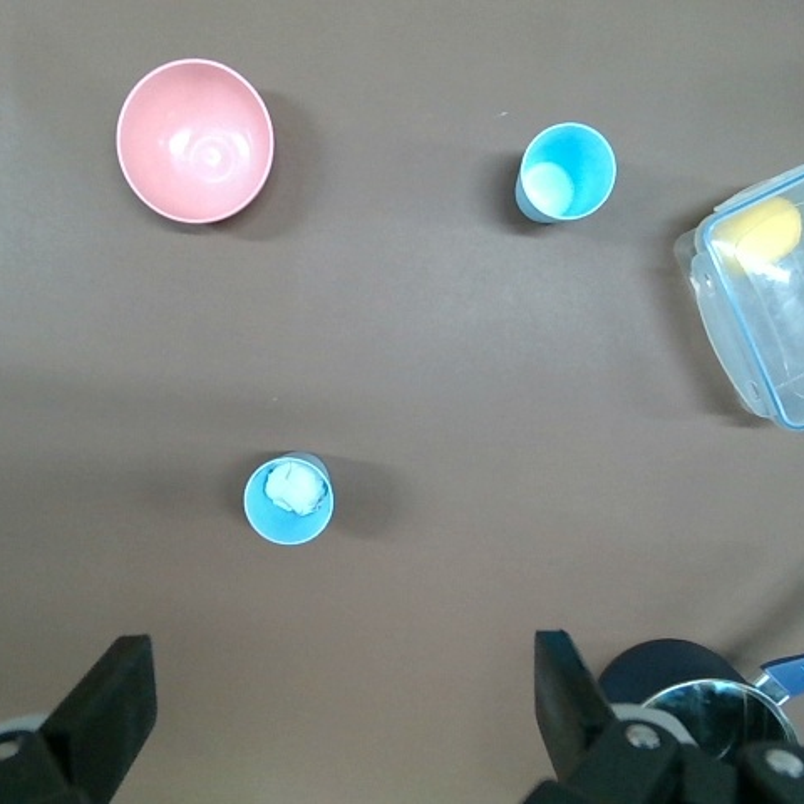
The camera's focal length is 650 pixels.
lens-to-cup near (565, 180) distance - 58.3 cm
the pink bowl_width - 13.1 cm
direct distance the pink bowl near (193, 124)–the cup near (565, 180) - 33.7 cm
